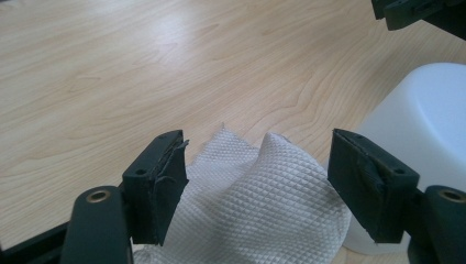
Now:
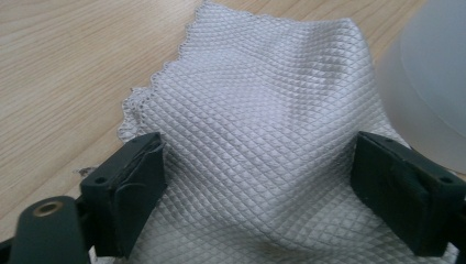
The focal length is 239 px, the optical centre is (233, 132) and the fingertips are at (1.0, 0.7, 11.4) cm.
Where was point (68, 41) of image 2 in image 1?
[120, 153]
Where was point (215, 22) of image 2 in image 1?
[224, 144]
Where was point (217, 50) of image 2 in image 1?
[217, 162]
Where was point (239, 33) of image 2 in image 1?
[235, 154]
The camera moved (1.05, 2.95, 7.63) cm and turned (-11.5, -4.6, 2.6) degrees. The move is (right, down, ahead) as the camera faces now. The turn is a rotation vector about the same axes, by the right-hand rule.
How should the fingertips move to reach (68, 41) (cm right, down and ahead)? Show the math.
Match in image 1: (120, 153)
Lens distortion: small
With the camera's turn undone = (120, 153) rotated by (11.5, 4.6, -2.6) degrees = (143, 109)
Disparity in x = 143 − 68 = 75 px
Pixels from centre = 143 − 233 = -90 px
Depth = (focal length × move right − pixels from centre × move ahead) / disparity = (239 × 1.05 − (-90) × 7.63) / 75 = (250.95 − (-686.7)) / 75 = 937.65 / 75 = 12.5 cm
Right of the camera = (x − centre x) × depth / focal length = (68 − 233) × 12.5 / 239 = -8.6 cm
Down from the camera = (y − centre y) × depth / focal length = (41 − 132) × 12.5 / 239 = -4.8 cm
Offset = (right, down, depth) − fingertips = (-8.6, -4.8, 12.5) − (1.0, 0.7, 11.4) = (-9.6, -5.5, 1.1) cm
If I closed now, would that point be between the fingertips? no
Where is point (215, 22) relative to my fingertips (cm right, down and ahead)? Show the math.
Match in image 1: (224, 144)
Lens distortion: small
With the camera's turn undone = (224, 144) rotated by (11.5, 4.6, -2.6) degrees = (243, 96)
Disparity in y = 96 − 22 = 74 px
Pixels from centre = 96 − 132 = -36 px
Depth = (focal length × move down − pixels from centre × move ahead) / disparity = (239 × 2.95 − (-36) × 7.63) / 74 = (705.05 − (-274.68)) / 74 = 979.73 / 74 = 13.2 cm
Right of the camera = (x − centre x) × depth / focal length = (215 − 233) × 13.2 / 239 = -1.0 cm
Down from the camera = (y − centre y) × depth / focal length = (22 − 132) × 13.2 / 239 = -6.1 cm
Offset = (right, down, depth) − fingertips = (-1.0, -6.1, 13.2) − (1.0, 0.7, 11.4) = (-2.0, -6.8, 1.8) cm
If I closed now, would that point be between the fingertips? no
